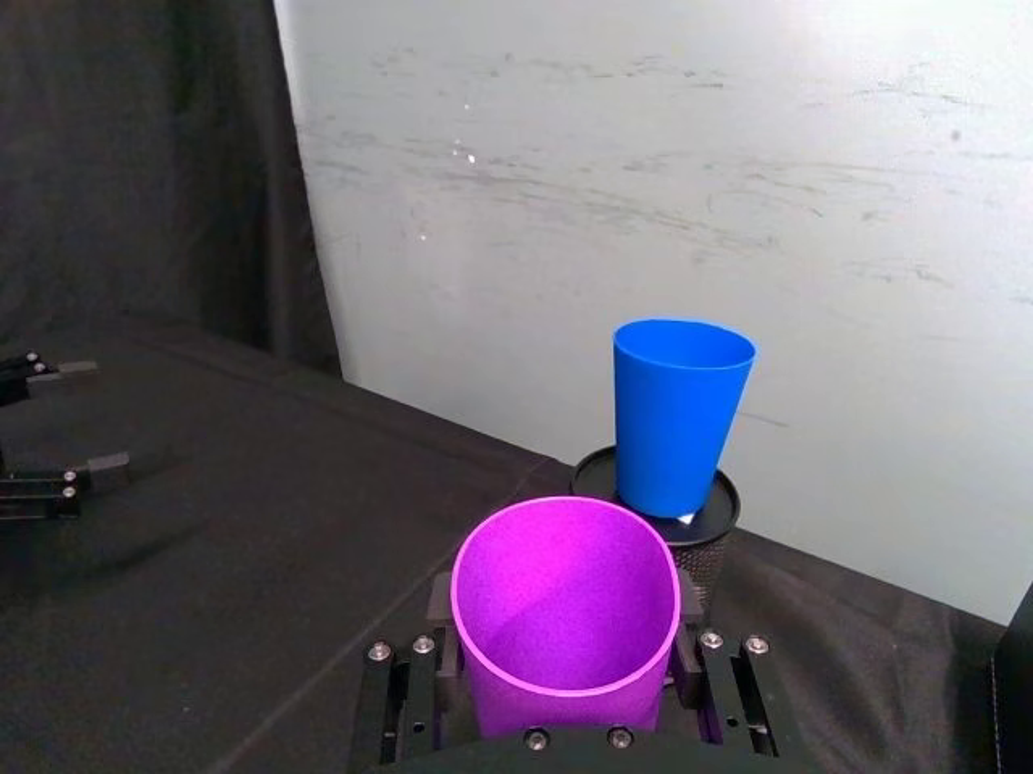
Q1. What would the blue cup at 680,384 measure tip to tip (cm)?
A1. About 9.7 centimeters

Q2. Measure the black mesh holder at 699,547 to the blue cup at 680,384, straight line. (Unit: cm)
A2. About 8.0 centimeters

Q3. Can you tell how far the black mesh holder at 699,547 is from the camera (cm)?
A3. About 29.0 centimeters

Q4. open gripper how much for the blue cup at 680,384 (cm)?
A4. About 5.1 centimeters

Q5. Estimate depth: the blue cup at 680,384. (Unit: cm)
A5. About 26.5 centimeters

